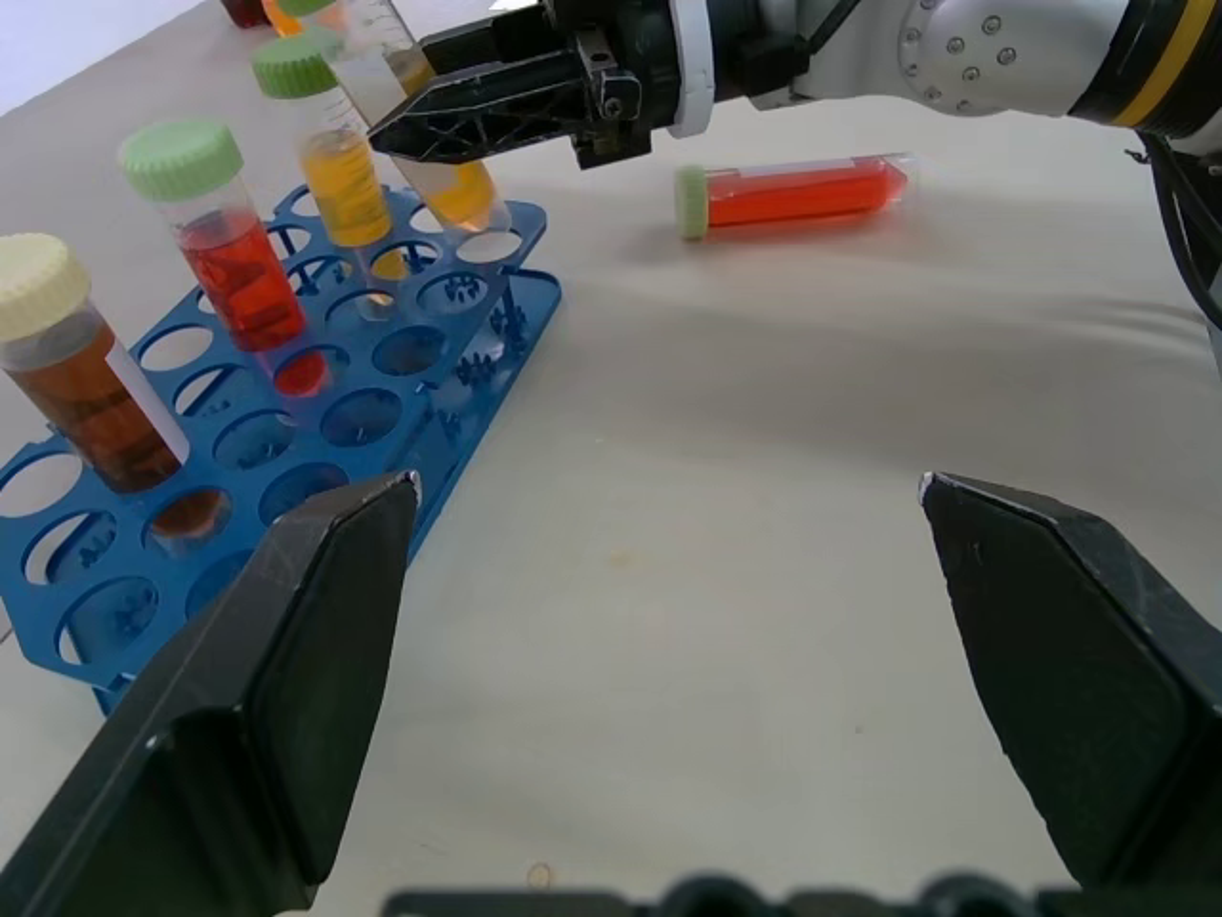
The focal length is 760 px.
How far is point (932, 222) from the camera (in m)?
0.37
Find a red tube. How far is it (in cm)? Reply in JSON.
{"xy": [791, 193], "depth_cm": 35.8}
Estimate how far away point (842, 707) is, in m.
0.22
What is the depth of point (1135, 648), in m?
0.06
